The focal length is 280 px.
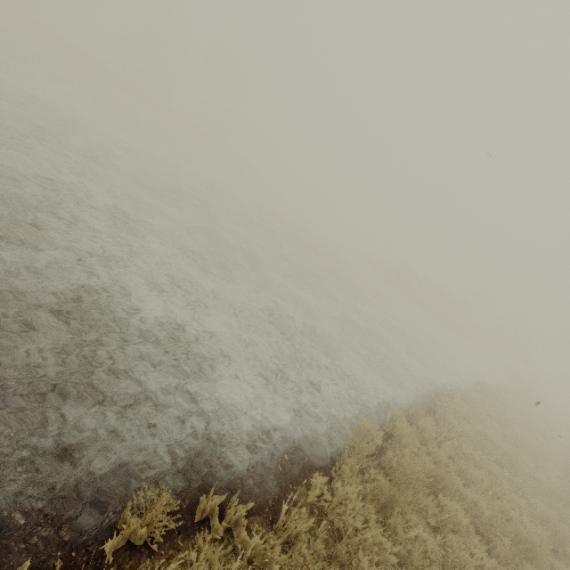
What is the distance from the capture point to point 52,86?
1833 cm

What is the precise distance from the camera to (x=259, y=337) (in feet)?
25.0

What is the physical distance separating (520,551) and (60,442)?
9.14 meters

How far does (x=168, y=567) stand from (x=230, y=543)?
72 centimetres

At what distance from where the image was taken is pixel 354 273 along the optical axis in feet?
79.1

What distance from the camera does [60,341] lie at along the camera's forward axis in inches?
169

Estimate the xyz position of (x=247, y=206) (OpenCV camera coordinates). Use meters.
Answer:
(-2.89, -6.01, 21.73)

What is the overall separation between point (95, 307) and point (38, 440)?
2.52 m

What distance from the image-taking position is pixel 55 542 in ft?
8.57

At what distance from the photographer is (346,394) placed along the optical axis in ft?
25.5

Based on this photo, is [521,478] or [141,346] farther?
[521,478]

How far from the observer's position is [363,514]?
443cm

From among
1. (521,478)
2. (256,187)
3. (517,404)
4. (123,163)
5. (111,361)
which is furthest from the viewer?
(256,187)

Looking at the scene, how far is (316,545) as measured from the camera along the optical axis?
3789 mm

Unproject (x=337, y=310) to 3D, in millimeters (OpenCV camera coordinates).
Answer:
(2449, 1193, 13398)

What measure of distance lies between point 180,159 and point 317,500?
2392 centimetres

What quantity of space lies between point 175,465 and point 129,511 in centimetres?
72

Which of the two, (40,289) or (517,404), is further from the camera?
(517,404)

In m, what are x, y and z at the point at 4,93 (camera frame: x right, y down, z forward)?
(-11.54, -7.87, 11.74)

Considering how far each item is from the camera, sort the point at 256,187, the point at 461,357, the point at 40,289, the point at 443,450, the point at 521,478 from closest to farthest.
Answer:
the point at 40,289
the point at 443,450
the point at 521,478
the point at 461,357
the point at 256,187

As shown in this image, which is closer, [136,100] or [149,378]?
[149,378]

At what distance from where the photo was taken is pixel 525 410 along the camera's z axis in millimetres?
16531

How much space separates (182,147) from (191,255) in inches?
938
